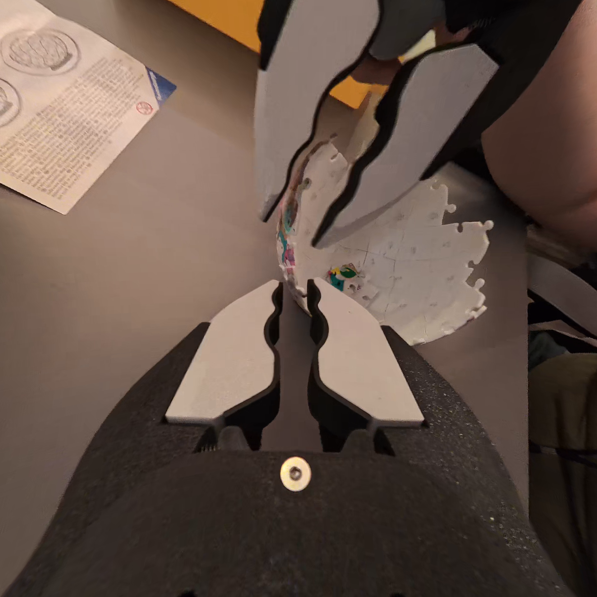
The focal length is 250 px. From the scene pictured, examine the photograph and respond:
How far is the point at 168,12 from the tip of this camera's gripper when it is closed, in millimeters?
302

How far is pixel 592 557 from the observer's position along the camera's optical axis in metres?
0.25

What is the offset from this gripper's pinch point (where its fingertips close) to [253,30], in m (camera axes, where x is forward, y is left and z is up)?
(0.090, 0.041, 0.242)

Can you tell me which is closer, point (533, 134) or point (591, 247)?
point (533, 134)

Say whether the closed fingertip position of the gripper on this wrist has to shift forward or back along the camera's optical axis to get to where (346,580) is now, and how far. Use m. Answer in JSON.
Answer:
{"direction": "back", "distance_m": 0.106}

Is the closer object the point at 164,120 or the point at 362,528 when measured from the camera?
the point at 362,528

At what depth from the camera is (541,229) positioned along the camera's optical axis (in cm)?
140.9

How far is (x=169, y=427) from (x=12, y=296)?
17.9 cm

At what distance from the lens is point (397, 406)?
0.218ft

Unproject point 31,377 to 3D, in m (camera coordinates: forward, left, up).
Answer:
(0.150, 0.160, -0.047)

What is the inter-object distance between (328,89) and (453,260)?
133 millimetres

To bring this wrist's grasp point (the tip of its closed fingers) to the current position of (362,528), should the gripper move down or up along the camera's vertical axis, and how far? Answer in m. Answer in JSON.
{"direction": "down", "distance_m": 0.048}

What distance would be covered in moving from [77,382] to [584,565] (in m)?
0.50

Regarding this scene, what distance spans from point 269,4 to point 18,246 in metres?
0.20

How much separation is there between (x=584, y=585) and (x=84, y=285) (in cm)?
55.0

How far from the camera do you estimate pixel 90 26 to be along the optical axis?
213mm

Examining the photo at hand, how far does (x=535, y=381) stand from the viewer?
0.36m

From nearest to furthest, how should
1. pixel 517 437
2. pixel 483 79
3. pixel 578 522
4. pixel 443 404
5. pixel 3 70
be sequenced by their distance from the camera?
pixel 443 404, pixel 483 79, pixel 3 70, pixel 517 437, pixel 578 522

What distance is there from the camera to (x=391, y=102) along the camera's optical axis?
0.10m

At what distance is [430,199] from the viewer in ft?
0.58

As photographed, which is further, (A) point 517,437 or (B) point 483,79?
(A) point 517,437

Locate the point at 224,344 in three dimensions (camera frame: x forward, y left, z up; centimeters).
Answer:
(8.5, 2.5, -1.5)

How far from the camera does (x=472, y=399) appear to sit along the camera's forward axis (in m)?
0.23

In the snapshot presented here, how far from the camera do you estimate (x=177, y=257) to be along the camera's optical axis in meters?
0.19

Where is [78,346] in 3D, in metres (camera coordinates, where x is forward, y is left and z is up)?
(0.160, 0.141, -0.030)

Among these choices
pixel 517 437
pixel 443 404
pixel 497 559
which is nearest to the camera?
pixel 497 559

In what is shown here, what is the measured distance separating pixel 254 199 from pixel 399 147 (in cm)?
14.2
